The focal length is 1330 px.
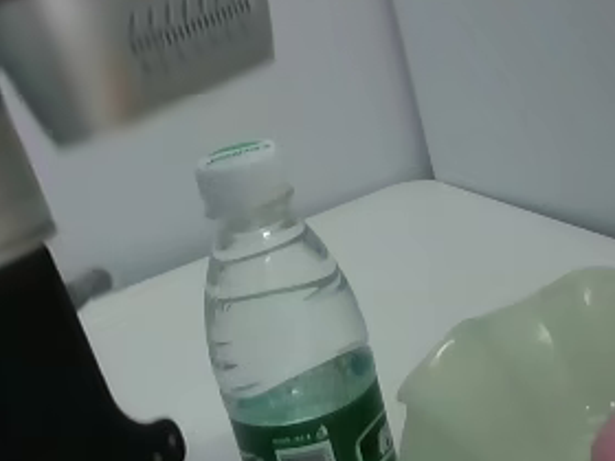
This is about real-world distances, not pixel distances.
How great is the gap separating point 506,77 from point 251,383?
42.3cm

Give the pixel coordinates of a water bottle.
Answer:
[304, 409]

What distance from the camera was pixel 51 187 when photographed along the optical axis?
0.911 metres

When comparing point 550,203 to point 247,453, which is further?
point 550,203

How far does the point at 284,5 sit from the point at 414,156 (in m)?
0.152

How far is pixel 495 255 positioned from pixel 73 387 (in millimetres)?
471

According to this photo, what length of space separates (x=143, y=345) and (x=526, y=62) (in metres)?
0.293

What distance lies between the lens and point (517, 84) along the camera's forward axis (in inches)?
33.21

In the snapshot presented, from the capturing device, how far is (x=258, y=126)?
0.950 m

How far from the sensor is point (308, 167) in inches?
38.32

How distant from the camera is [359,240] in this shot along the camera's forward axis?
907 millimetres

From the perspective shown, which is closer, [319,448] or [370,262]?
[319,448]

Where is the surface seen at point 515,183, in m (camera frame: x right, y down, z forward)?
(0.138, -0.031, 0.891)

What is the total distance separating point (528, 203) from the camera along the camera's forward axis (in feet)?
2.901

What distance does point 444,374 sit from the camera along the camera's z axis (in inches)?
22.03

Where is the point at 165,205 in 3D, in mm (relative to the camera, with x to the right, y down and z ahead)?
(-100, -18, 943)

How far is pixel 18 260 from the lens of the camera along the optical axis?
368 mm

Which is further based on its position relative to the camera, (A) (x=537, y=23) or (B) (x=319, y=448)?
(A) (x=537, y=23)
